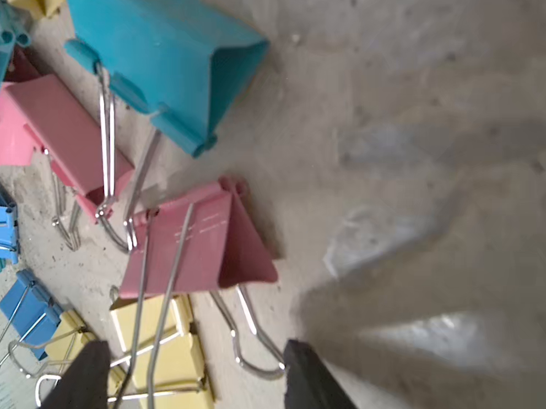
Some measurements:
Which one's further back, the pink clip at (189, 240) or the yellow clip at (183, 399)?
yellow clip

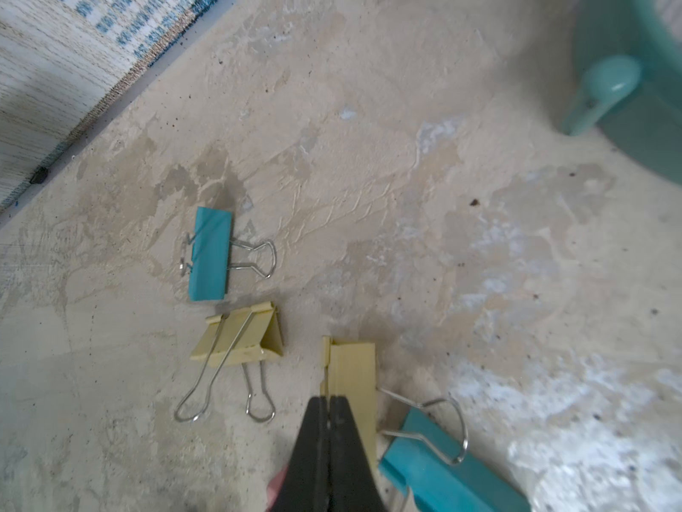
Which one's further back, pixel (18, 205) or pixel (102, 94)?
pixel (18, 205)

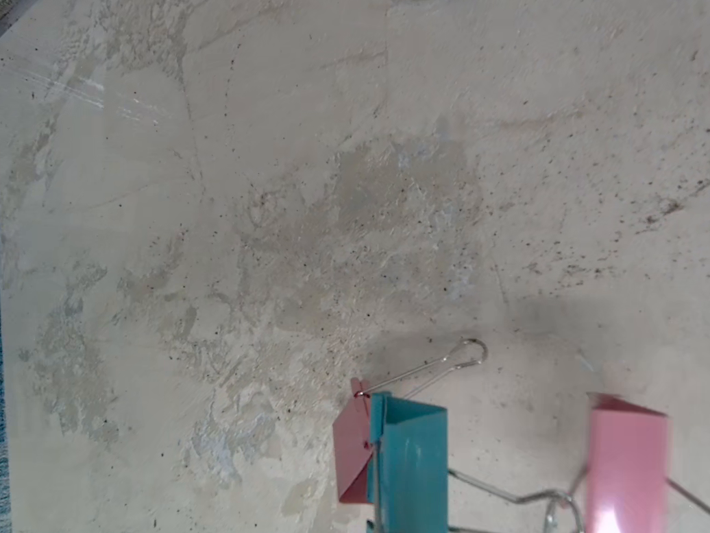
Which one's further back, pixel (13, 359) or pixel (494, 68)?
pixel (13, 359)

